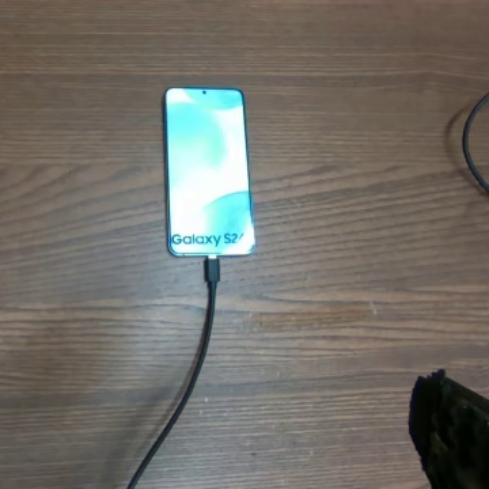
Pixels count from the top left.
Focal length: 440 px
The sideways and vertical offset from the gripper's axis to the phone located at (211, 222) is 3 cm to the right and 8 cm down.
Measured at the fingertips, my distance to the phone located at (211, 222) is 30 cm.
